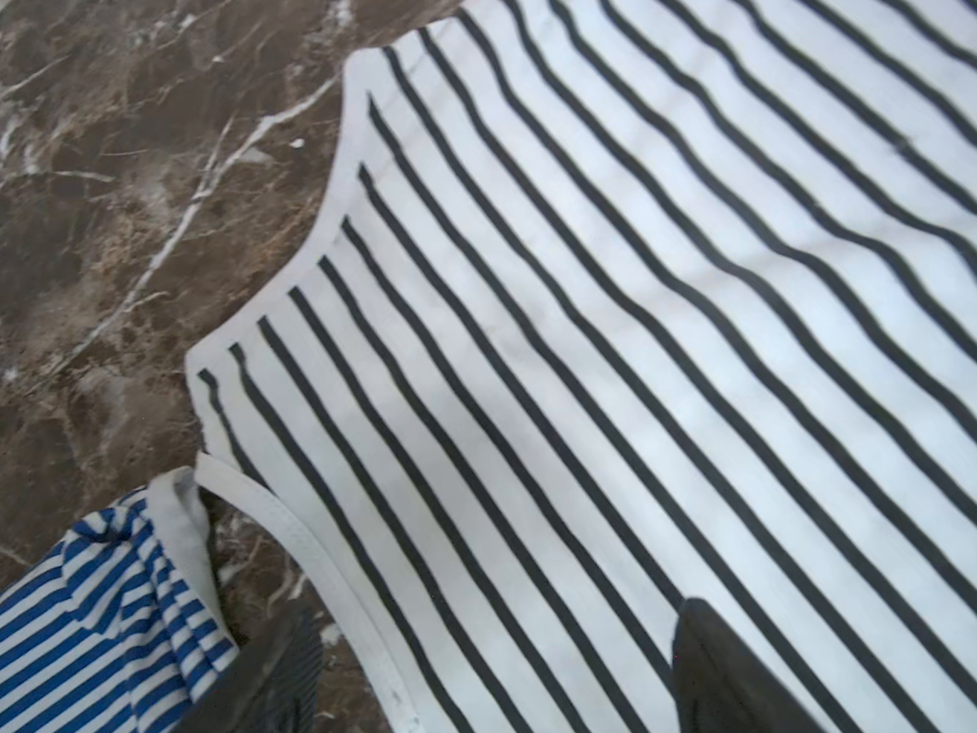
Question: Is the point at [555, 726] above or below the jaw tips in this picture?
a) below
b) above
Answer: a) below

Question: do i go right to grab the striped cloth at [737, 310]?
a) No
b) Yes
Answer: b) Yes

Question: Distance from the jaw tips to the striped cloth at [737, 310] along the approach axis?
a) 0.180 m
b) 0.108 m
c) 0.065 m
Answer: b) 0.108 m

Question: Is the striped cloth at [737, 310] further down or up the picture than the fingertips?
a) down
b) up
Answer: b) up

